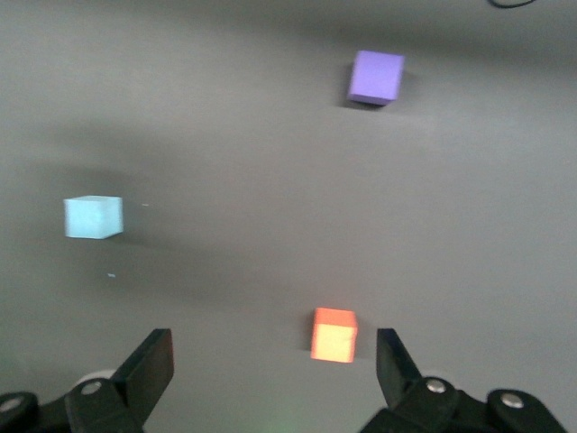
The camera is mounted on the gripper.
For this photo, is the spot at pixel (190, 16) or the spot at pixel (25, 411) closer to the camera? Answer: spot at pixel (25, 411)
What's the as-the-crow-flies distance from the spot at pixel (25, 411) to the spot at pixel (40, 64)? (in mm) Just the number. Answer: 672
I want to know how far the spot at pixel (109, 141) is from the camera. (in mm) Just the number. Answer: 595
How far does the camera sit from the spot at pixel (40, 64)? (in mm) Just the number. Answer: 581
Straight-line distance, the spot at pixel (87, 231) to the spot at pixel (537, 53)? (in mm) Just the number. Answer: 755
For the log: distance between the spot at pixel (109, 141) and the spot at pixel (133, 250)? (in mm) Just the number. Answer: 195
